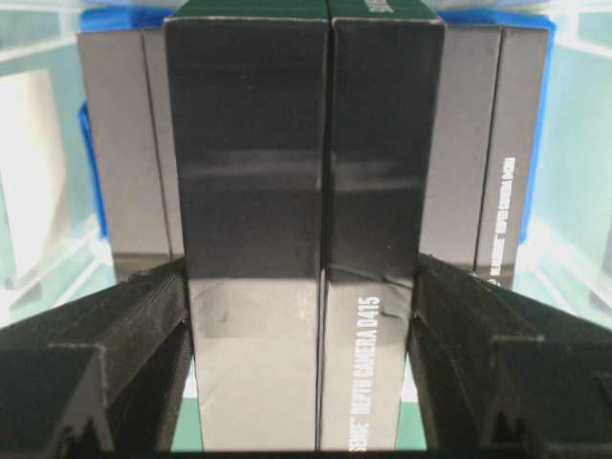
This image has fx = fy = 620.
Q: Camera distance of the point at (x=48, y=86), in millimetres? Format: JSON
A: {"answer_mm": 327}
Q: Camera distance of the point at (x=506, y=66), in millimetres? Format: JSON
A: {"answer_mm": 279}
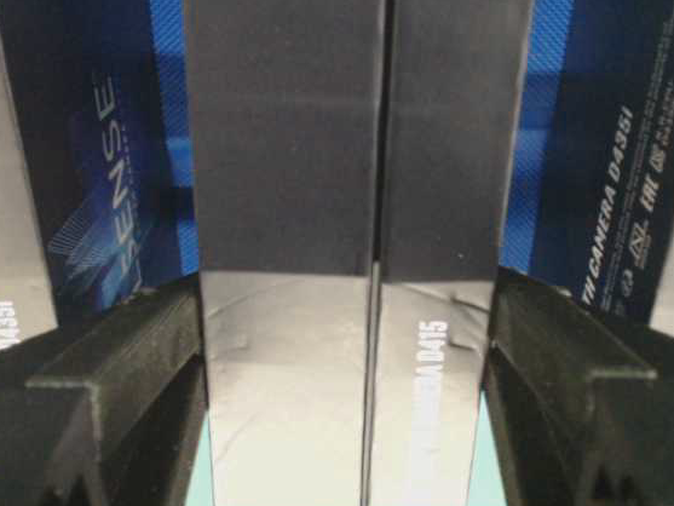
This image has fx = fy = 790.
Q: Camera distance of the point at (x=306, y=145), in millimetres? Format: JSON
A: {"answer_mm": 118}
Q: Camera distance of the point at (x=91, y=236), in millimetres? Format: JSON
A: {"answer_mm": 162}
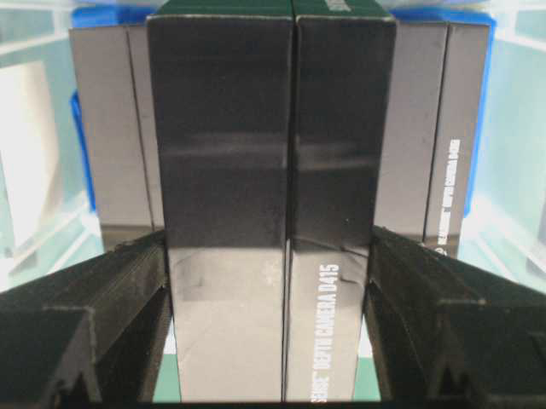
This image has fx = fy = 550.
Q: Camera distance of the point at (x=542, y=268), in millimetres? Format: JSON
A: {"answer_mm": 317}
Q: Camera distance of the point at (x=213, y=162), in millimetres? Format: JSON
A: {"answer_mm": 129}
